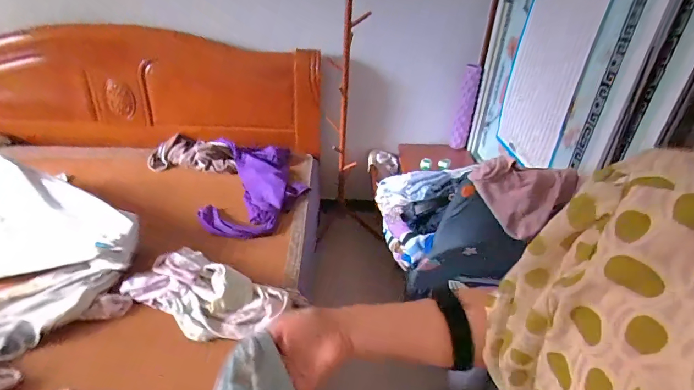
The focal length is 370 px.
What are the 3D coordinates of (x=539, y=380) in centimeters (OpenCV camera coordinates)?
(13.9, 13.5, 26.9)

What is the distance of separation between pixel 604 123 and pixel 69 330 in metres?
1.605

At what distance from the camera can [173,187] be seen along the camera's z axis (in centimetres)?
213.1

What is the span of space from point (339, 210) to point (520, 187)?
3.602ft

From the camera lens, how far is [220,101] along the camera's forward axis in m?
1.974

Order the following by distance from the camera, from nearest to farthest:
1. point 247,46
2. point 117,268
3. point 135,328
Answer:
point 135,328, point 117,268, point 247,46

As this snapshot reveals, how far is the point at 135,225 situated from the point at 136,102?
3.228 ft

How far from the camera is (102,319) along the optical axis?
104.8cm

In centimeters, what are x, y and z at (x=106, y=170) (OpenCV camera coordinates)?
(-131.1, -13.3, 202.2)

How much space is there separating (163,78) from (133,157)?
1.492 ft

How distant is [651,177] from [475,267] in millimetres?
1129

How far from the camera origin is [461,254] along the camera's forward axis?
49.00 inches

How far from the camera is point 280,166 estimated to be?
182.6 cm

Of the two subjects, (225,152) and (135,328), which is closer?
(135,328)

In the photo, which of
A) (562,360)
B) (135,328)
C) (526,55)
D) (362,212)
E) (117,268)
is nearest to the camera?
(562,360)

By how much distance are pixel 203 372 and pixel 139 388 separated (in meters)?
0.152

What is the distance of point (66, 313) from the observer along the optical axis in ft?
3.363

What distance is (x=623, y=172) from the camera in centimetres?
22.5

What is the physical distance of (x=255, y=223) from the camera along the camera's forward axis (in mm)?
1474

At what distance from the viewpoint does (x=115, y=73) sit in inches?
71.70

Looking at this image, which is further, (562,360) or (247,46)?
(247,46)

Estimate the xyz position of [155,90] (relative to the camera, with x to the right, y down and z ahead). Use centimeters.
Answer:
(-99.3, -54.0, 192.2)

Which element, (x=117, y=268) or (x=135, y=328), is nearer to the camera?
(x=135, y=328)
